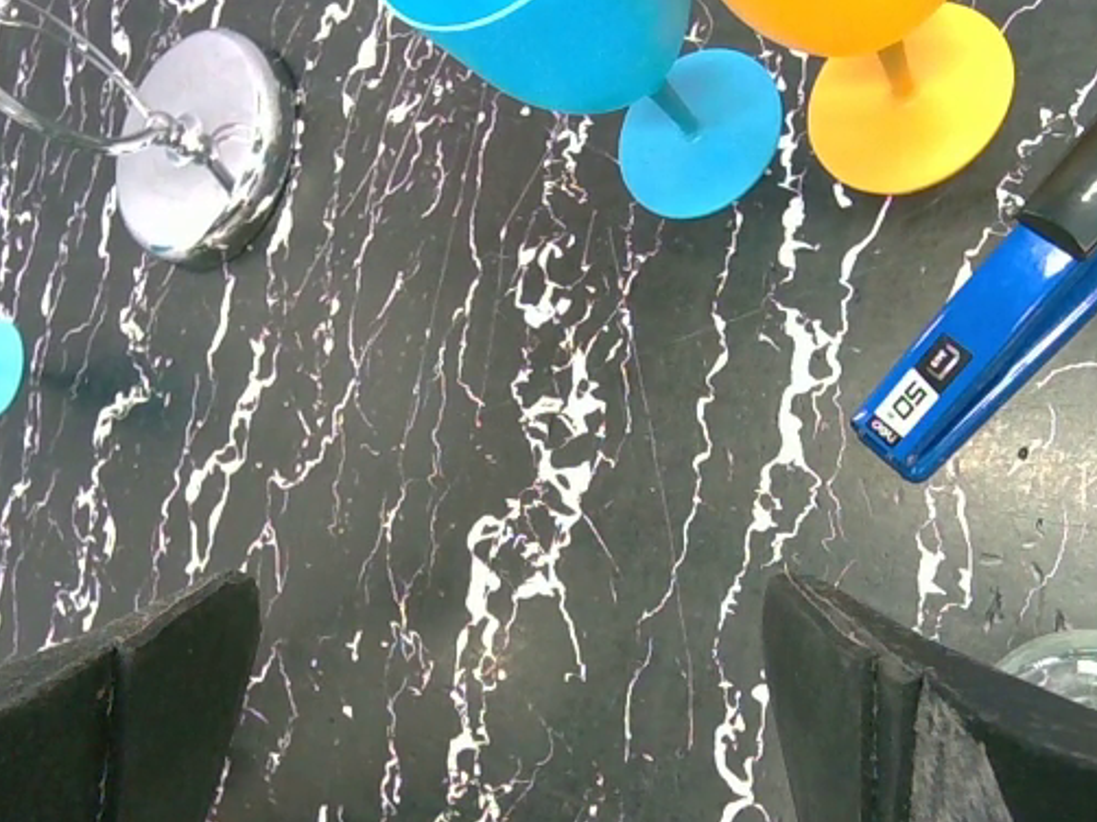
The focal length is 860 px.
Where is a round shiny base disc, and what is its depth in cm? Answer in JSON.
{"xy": [687, 175], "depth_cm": 37.2}
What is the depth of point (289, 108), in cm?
49.7
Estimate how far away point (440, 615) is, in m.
0.422
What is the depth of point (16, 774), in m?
0.078
